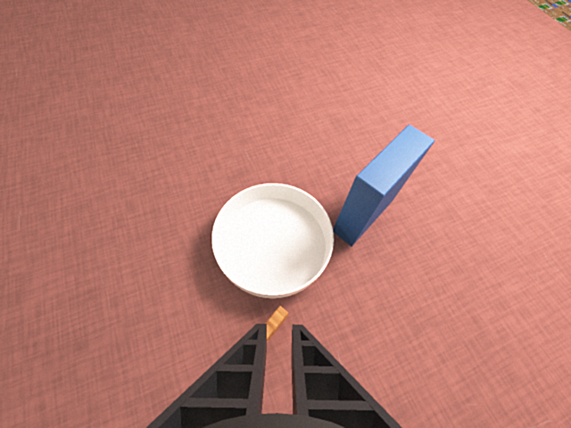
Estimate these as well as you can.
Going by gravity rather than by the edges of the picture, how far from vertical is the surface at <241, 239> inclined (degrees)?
90
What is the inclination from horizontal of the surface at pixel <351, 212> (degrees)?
90
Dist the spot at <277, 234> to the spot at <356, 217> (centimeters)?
9
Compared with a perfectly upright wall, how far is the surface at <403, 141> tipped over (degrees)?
90
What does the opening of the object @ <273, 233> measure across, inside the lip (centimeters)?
11
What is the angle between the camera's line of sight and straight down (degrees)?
28
